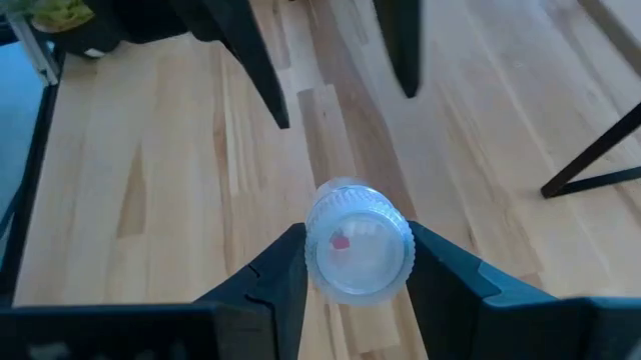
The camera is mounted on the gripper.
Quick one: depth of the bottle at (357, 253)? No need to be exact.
9 cm
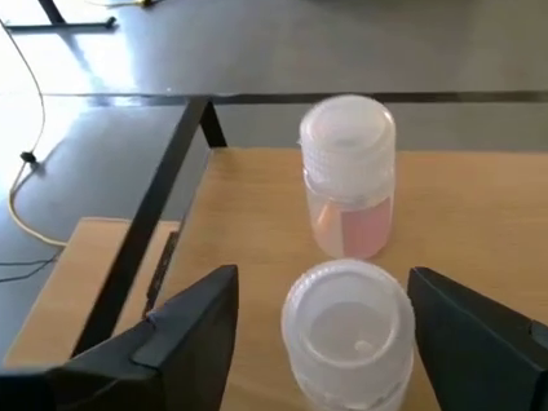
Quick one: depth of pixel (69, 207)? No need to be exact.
166 cm
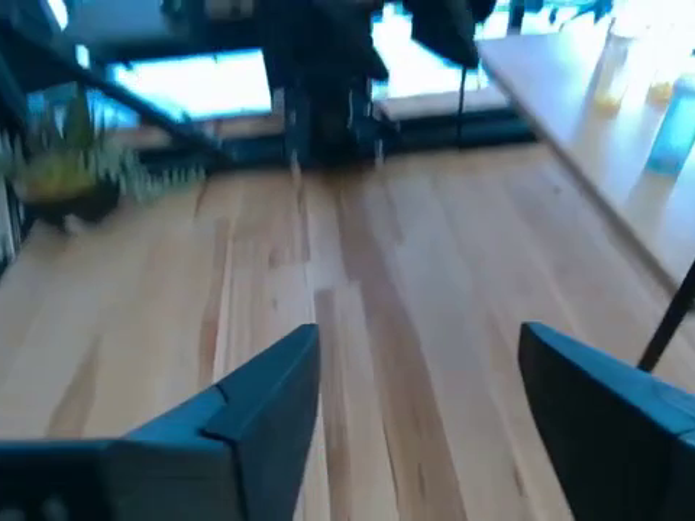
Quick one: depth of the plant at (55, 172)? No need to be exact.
50 cm
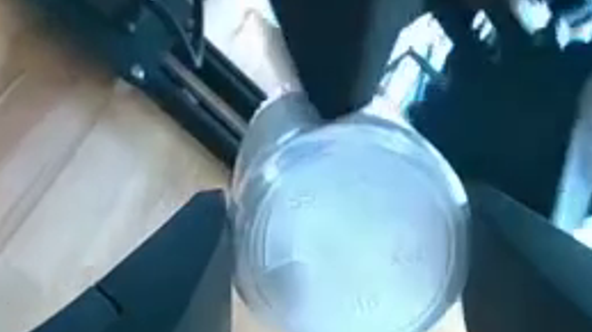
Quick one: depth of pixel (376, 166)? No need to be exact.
10 cm
